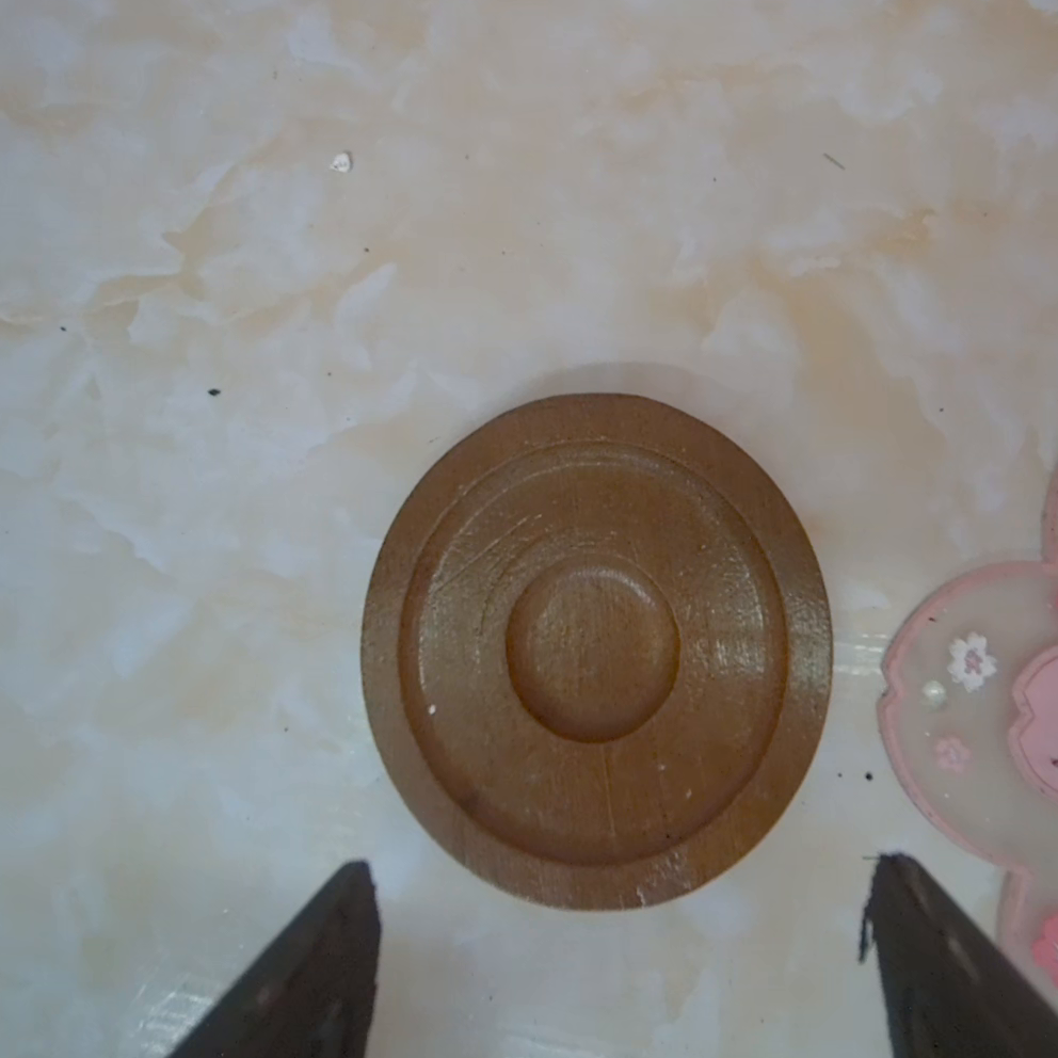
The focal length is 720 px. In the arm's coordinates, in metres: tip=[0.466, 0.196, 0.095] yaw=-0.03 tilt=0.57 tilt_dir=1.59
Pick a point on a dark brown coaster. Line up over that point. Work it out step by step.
Dark brown coaster: pixel (591, 645)
Spot straight below the gripper: (628, 776)
Offset right in the image ≈ -0.009 m
Offset up in the image ≈ 0.028 m
Image right, in the arm's axes = (cos(yaw), sin(yaw)) = (cos(-0.03), sin(-0.03)) = (1.000, -0.030)
Image up, in the arm's axes = (-sin(yaw), cos(yaw)) = (0.030, 1.000)
Move = offset right · image right + offset up · image up = -0.009 · (1.000, -0.030) + 0.028 · (0.030, 1.000) = (-0.008, 0.028) m
Goal = tip + move = (0.466, 0.196) + (-0.008, 0.028) = (0.458, 0.224) m
Distance to move = √((-0.008)² + 0.028²) = 0.029 m
Already lined up (within 0.02 m)? 0.029 ≥ 0.02, so no
